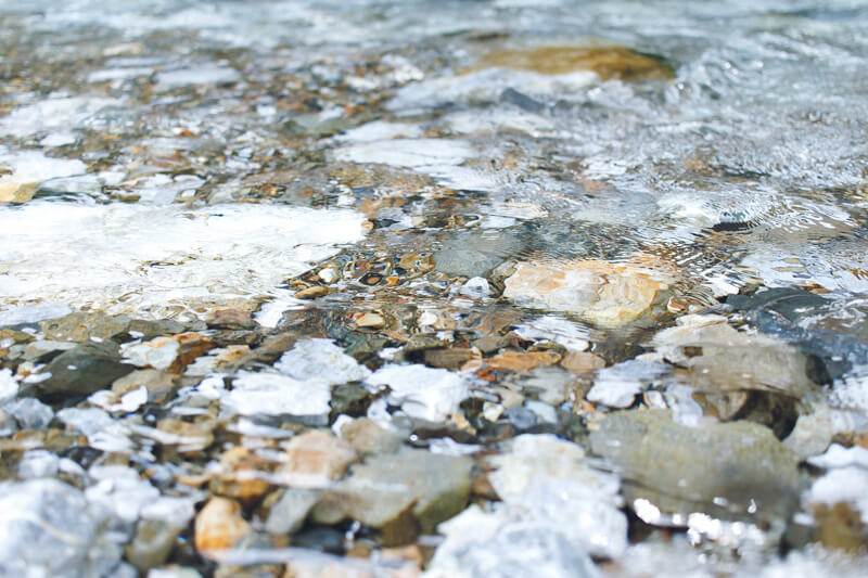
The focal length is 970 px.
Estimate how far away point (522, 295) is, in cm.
83.1
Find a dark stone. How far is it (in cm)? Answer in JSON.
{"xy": [84, 370], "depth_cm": 71.8}
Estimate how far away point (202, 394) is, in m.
0.703
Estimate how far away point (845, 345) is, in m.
0.727
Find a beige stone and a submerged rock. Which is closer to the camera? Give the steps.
Beige stone: at (588, 290), depth: about 83.1 cm
Submerged rock: at (699, 466), depth: about 63.6 cm
Comparison: 63.6 < 83.1
Closer: submerged rock
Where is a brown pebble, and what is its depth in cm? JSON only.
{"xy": [219, 525], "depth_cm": 59.7}
